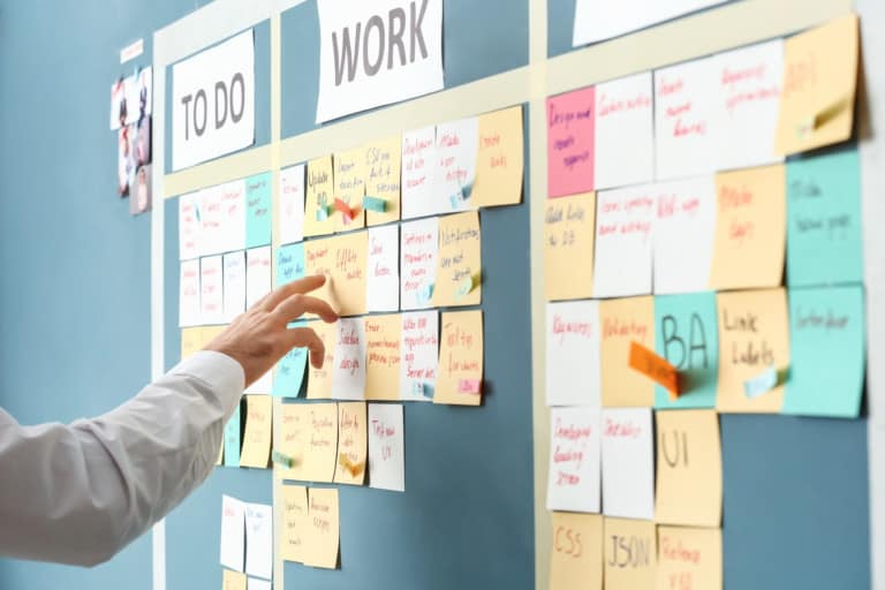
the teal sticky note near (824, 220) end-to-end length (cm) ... 7.8
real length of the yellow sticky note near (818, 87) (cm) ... 8.2
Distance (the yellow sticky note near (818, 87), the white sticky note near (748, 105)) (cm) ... 5.1
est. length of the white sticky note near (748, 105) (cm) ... 7.7
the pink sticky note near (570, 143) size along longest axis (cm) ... 7.2
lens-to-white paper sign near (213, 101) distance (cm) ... 137.9
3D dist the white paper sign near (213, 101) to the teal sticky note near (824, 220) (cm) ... 69.3
